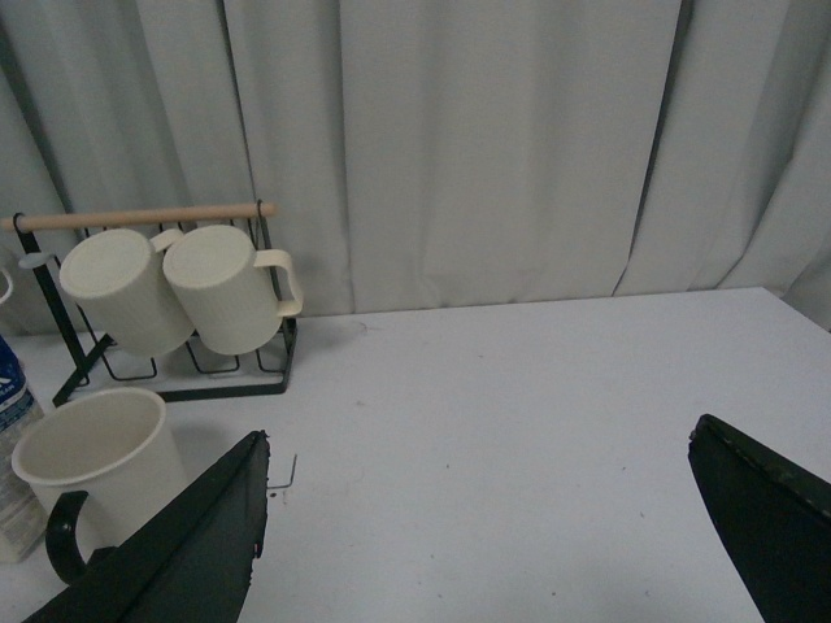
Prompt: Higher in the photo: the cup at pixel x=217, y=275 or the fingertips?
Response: the cup at pixel x=217, y=275

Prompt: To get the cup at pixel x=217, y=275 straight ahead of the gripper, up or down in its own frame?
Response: down

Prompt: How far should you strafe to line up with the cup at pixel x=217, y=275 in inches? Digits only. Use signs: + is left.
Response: 6.8

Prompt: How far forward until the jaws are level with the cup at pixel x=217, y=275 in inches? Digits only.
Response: 12.1

